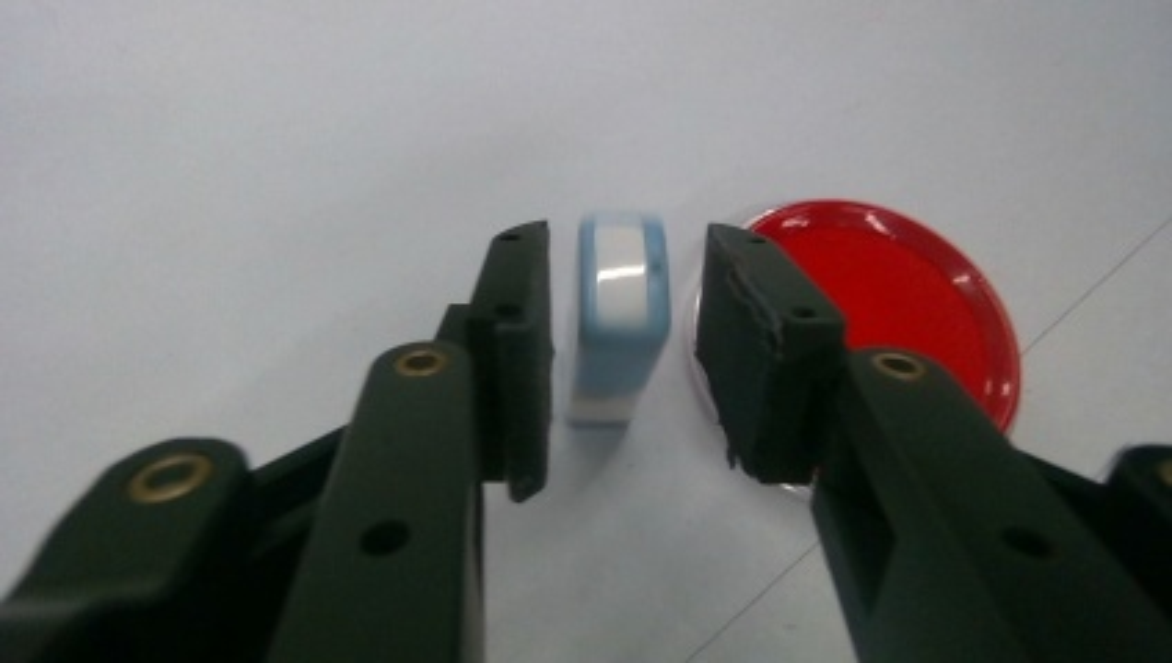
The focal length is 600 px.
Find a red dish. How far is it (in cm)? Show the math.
Location: (913, 296)
Opposite edges: (759, 217), (1019, 358)
Apparent size = √((1019 - 759)² + (358 - 217)²) = 296 px
Actual size ≈ 7.0 cm
Depth = focal length · actual size / apparent size = 600 · 7.0 / 296 = 14.2 cm
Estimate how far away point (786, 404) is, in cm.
8.1
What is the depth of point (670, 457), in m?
0.143
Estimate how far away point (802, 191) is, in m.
0.177
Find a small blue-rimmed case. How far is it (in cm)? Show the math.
Location: (623, 294)
Opposite edges: (579, 316), (670, 322)
Apparent size = √((670 - 579)² + (322 - 316)²) = 91 px
Actual size ≈ 1.5 cm
Depth = focal length · actual size / apparent size = 600 · 1.5 / 91 = 9.9 cm
